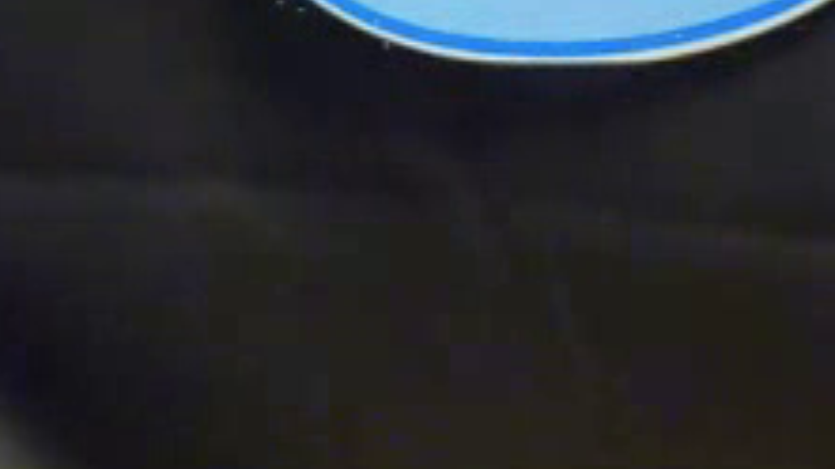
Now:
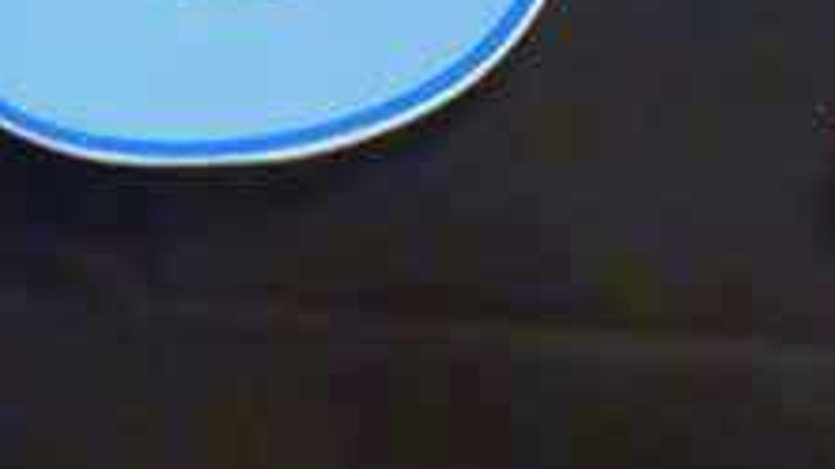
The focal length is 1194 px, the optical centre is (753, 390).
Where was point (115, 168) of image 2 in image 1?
[468, 66]
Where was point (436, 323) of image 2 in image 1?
[780, 242]
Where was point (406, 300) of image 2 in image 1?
[750, 217]
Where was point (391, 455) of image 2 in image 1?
[715, 383]
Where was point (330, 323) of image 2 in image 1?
[669, 239]
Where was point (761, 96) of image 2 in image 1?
out of view
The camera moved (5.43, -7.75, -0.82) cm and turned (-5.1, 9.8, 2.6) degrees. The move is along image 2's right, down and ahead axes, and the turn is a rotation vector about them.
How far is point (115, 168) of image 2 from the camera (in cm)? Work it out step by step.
Same point in image 1: (468, 66)
Lens distortion: too large to triangulate
Estimated depth ~ 43.1 cm
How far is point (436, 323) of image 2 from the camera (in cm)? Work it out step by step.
Same point in image 1: (780, 242)
Lens distortion: too large to triangulate
Estimated depth ~ 47.4 cm
